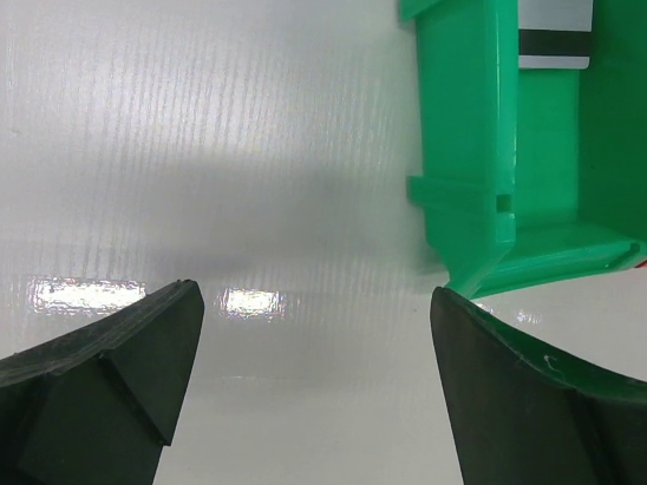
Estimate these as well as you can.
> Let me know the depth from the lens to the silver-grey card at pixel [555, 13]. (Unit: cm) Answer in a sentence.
The silver-grey card at pixel [555, 13] sits about 22.8 centimeters away.
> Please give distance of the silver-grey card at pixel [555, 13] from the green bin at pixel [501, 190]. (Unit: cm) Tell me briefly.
Best guess: 12.6 centimeters.
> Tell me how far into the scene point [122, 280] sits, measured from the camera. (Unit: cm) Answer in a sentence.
The camera is 21.7 centimeters from point [122, 280].
